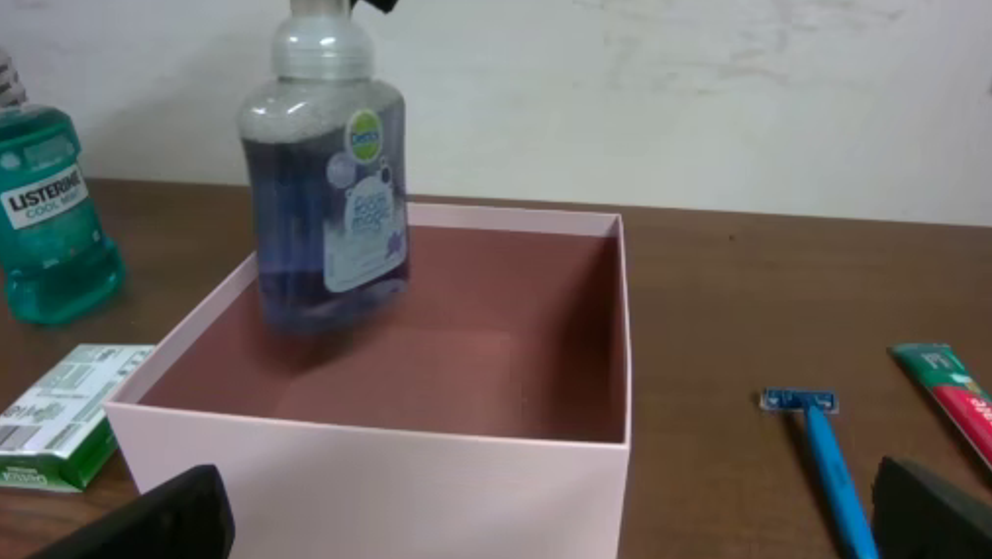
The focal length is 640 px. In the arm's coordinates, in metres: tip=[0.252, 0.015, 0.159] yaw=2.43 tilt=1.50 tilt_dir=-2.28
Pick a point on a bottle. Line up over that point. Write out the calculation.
Bottle: at (6, 152)
Spot straight below the gripper: below the picture
Gap right in the picture ~ -0.326 m
Gap up in the picture ~ 0.301 m
Picture right, in the arm's axes = (cos(yaw), sin(yaw)) = (cos(2.43), sin(2.43)) = (-0.757, 0.653)
Picture up, in the arm's axes = (-sin(yaw), cos(yaw)) = (-0.653, -0.757)
Move = gap right * picture right + gap up * picture up = -0.326 * (-0.757, 0.653) + 0.301 * (-0.653, -0.757) = (0.050, -0.441) m
New position = tip + move = (0.252, 0.015) + (0.050, -0.441) = (0.302, -0.426) m
Length of the move = sqrt(0.050**2 + (-0.441)**2) = 0.444 m
Lined up to begin with (within 0.02 m)? 0.444 >= 0.02, so no
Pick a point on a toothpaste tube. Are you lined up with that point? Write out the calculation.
Toothpaste tube: at (930, 363)
Spot straight below the gripper: below the picture
Gap right in the picture ~ 0.245 m
Gap up in the picture ~ 0.251 m
Picture right, in the arm's axes = (cos(yaw), sin(yaw)) = (cos(2.43), sin(2.43)) = (-0.757, 0.653)
Picture up, in the arm's axes = (-sin(yaw), cos(yaw)) = (-0.653, -0.757)
Move = gap right * picture right + gap up * picture up = 0.245 * (-0.757, 0.653) + 0.251 * (-0.653, -0.757) = (-0.349, -0.030) m
New position = tip + move = (0.252, 0.015) + (-0.349, -0.030) = (-0.097, -0.015) m
Length of the move = sqrt((-0.349)**2 + (-0.030)**2) = 0.350 m
Lined up (within 0.02 m)? 0.350 >= 0.02, so no
